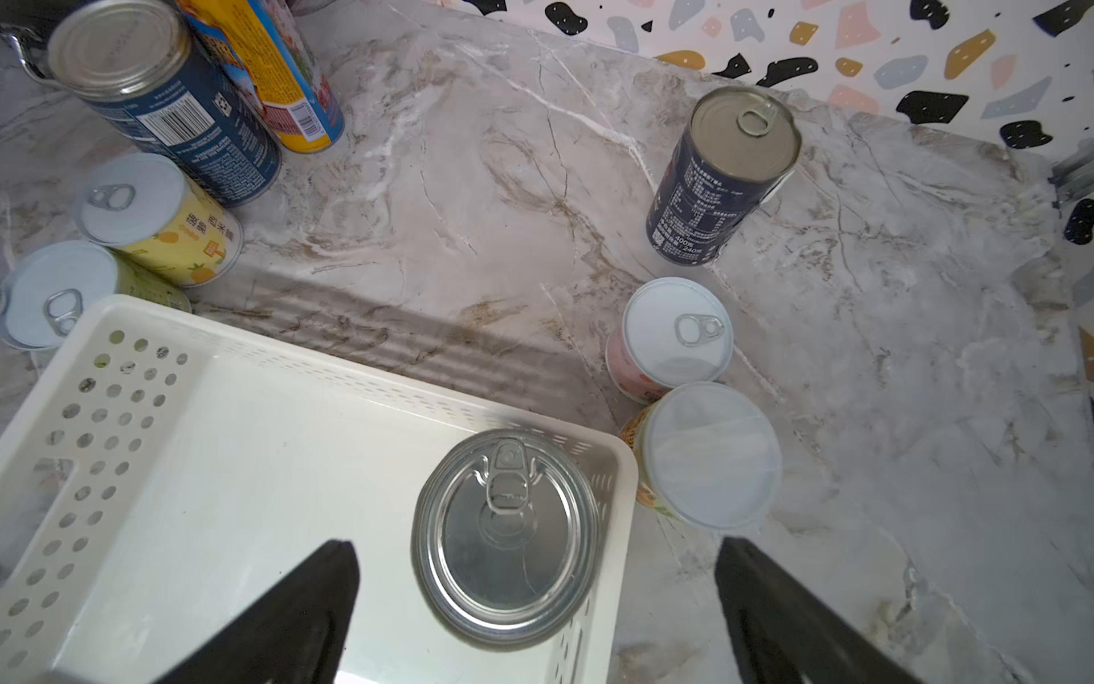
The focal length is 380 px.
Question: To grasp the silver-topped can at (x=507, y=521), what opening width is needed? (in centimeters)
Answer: about 8.4 cm

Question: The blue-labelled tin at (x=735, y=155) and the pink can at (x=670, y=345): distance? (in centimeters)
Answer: about 12.2 cm

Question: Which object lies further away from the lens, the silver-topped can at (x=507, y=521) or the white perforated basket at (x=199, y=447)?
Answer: the white perforated basket

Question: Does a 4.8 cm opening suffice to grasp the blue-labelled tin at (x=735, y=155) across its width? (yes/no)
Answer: no

